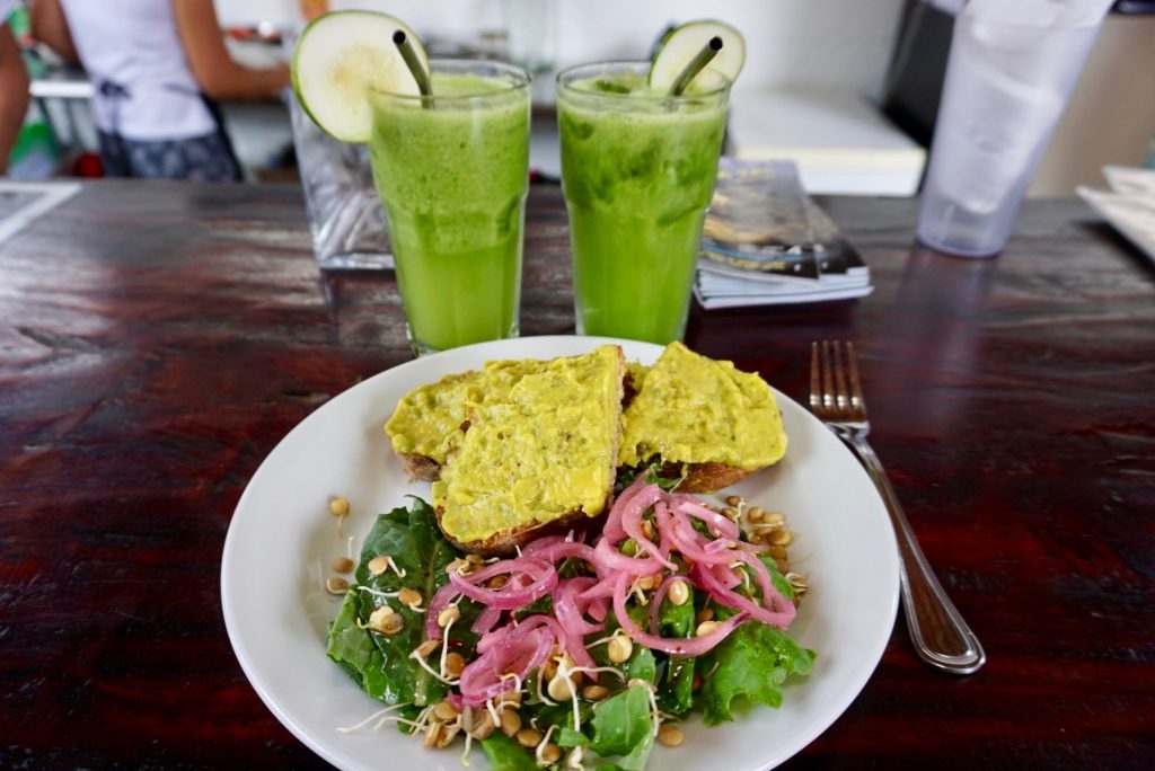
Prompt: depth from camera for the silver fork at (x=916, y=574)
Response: Approximately 34.3 cm.

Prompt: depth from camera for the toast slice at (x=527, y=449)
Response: Approximately 34.2 cm.

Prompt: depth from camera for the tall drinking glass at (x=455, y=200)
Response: Approximately 43.6 cm.

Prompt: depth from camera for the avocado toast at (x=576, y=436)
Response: Approximately 34.1 cm.

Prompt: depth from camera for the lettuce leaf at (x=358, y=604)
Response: Approximately 31.6 cm.

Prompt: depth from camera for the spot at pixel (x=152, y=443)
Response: Approximately 41.7 cm.

